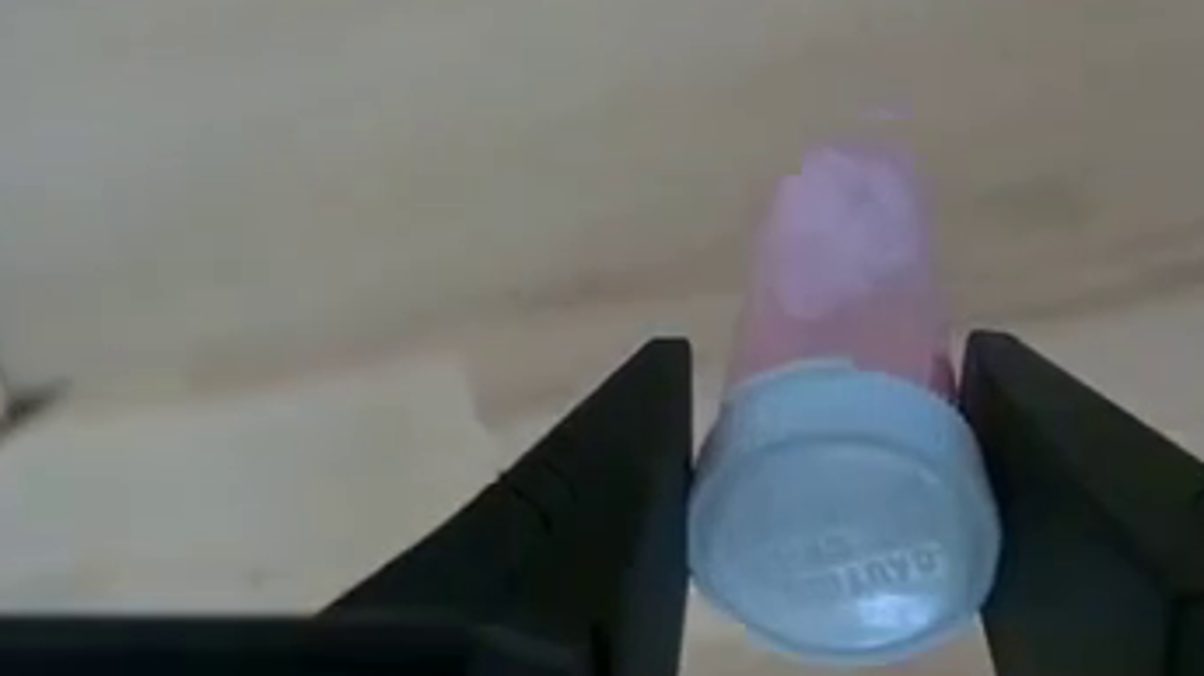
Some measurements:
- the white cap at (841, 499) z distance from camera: 8.6 cm
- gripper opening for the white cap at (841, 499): 2.3 cm
